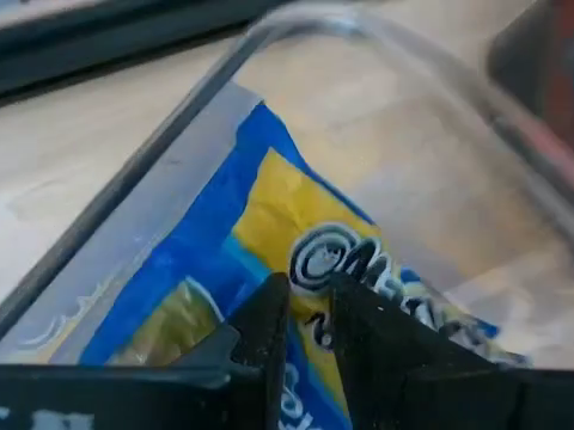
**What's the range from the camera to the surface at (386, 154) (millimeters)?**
Looks like 187 mm.

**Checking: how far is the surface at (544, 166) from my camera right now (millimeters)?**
Estimated at 202 mm.

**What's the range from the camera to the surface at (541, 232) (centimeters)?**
Close to 20 cm.

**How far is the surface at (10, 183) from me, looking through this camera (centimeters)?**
Around 15 cm.

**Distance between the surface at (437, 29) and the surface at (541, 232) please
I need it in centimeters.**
Around 12 cm, point to point.

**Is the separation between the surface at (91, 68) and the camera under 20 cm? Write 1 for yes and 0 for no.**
1

